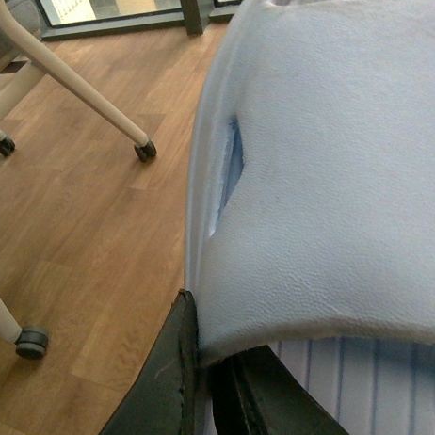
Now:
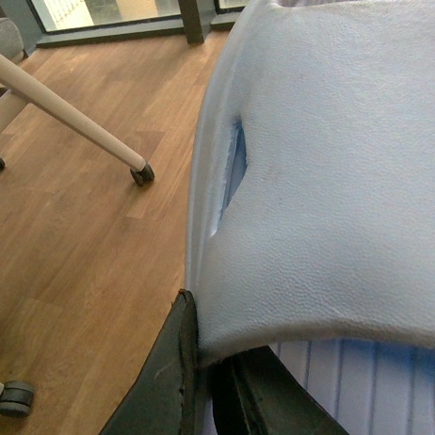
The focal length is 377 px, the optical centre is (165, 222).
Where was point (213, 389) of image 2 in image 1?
on the gripper
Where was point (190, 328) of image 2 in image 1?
on the gripper
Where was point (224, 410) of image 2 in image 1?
on the gripper
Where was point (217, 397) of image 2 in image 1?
on the gripper
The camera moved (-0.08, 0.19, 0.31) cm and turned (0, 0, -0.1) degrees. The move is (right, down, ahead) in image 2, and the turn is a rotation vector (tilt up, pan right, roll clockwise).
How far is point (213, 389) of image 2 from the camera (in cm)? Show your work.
In image 1: it moves with the camera, so can't triangulate
Depth by eye: about 7.2 cm
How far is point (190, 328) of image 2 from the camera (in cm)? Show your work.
In image 1: it moves with the camera, so can't triangulate
Depth by eye: about 7.2 cm
